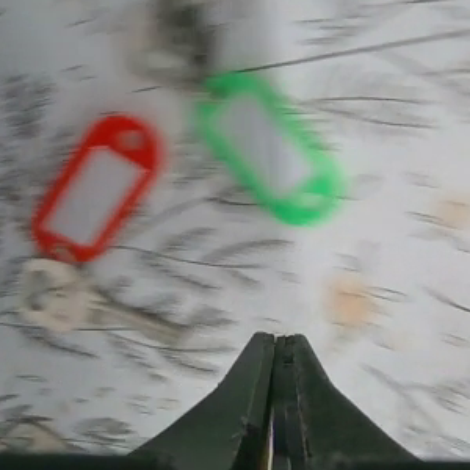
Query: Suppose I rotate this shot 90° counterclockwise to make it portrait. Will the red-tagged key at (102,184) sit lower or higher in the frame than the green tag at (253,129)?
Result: lower
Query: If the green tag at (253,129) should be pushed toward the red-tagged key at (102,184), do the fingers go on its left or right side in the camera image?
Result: right
